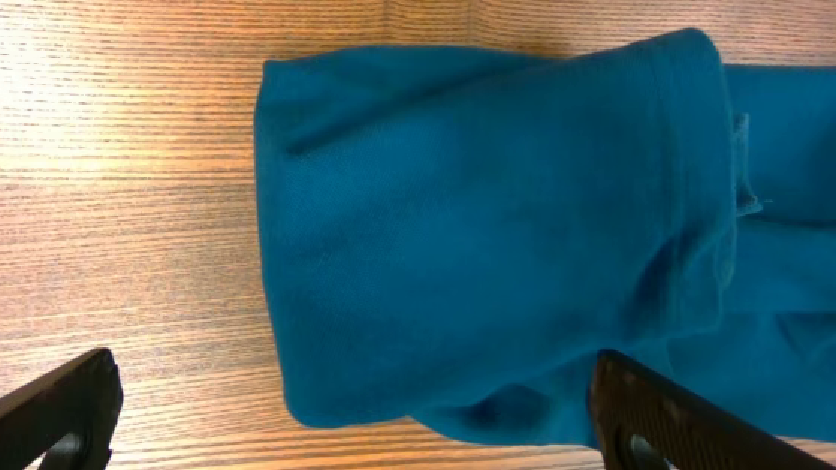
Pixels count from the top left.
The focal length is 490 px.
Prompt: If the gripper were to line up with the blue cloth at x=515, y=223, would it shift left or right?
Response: Hmm, right.

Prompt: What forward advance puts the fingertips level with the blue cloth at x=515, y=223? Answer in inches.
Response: 3.3 inches forward.

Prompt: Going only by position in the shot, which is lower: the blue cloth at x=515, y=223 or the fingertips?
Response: In the shot, the fingertips appear lower than the blue cloth at x=515, y=223.

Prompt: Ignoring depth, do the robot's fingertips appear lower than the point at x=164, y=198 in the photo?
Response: Yes.

